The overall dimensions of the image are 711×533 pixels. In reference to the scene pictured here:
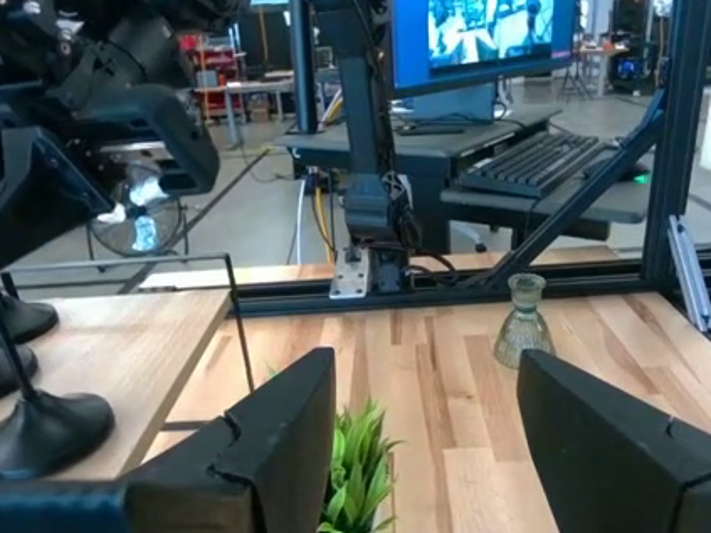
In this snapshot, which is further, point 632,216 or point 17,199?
point 632,216

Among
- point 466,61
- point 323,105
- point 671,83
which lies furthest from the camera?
point 323,105

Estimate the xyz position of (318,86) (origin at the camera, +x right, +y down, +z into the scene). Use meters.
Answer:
(-0.083, -0.410, 1.253)

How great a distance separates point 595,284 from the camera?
697 mm

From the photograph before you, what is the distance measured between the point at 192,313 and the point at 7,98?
201 mm

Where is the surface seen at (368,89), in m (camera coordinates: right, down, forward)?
(0.016, -0.200, 0.622)

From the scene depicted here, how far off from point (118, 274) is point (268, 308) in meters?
2.764

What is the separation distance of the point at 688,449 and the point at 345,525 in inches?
12.01

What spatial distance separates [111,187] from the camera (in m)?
0.302

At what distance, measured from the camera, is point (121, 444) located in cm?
29.7

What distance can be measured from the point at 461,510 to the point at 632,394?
0.733 ft

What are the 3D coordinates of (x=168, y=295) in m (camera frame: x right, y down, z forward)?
(-0.162, 0.025, 0.481)

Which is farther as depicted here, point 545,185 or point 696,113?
point 545,185

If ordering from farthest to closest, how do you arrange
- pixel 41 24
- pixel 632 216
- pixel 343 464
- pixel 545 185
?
1. pixel 545 185
2. pixel 632 216
3. pixel 343 464
4. pixel 41 24

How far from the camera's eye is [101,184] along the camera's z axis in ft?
0.976

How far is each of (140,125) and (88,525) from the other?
10.77 inches

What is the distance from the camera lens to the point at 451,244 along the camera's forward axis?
104.3cm

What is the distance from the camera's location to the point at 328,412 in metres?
0.093

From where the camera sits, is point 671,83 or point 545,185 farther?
point 545,185

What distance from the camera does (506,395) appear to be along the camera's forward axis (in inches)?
20.80

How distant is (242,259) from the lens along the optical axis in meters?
3.196

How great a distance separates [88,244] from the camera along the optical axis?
3.301 m

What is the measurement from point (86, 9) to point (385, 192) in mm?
401
